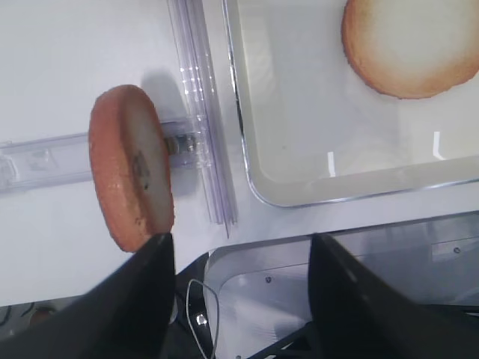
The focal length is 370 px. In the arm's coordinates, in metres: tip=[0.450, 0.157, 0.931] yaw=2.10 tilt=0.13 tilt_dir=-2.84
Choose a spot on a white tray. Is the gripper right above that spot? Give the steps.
White tray: pixel (326, 140)
Where the gripper would land: (233, 152)
Gap right in the picture ≈ 0.068 m
Gap up in the picture ≈ 0.008 m
Picture right, in the arm's axes = (cos(yaw), sin(yaw)) = (cos(2.10), sin(2.10)) = (-0.505, 0.863)
Picture up, in the arm's axes = (-sin(yaw), cos(yaw)) = (-0.863, -0.505)
Move = gap right · picture right + gap up · picture up = 0.068 · (-0.505, 0.863) + 0.008 · (-0.863, -0.505) = (-0.041, 0.055) m
Goal = tip + move = (0.450, 0.157) + (-0.041, 0.055) = (0.409, 0.212) m
Distance to move = √((-0.041)² + 0.055²) = 0.069 m
Lined up (within 0.02 m)? 0.069 ≥ 0.02, so no
